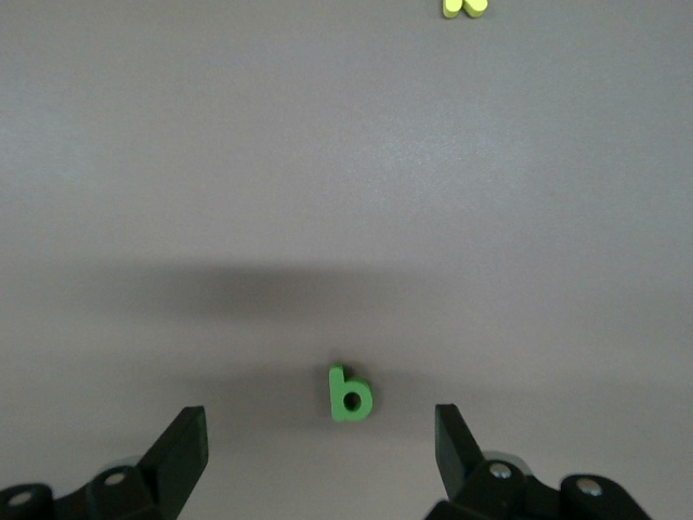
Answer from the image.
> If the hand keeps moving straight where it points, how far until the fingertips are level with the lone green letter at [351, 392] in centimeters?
7.3 cm
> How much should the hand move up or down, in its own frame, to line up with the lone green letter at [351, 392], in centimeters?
2.4 cm down
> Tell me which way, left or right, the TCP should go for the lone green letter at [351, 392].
right
